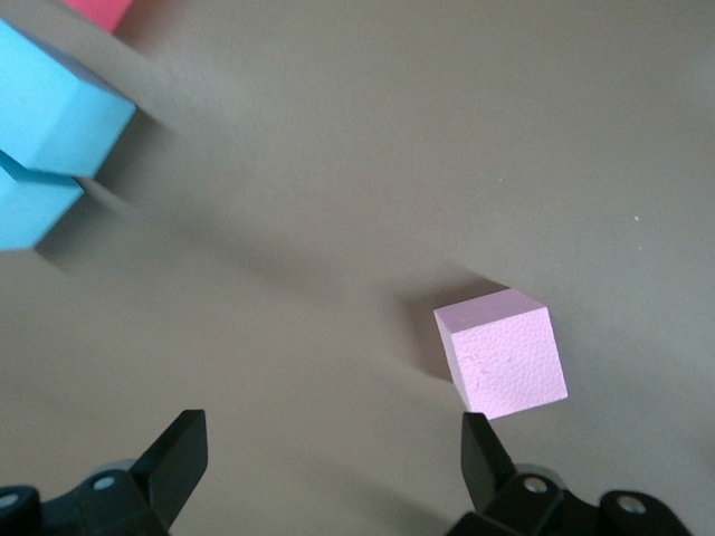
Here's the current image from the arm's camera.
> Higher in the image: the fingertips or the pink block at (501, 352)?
the pink block at (501, 352)
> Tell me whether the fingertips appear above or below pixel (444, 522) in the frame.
above
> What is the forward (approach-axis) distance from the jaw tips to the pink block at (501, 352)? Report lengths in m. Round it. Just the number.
0.09
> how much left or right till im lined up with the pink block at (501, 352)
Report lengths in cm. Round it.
right: 9
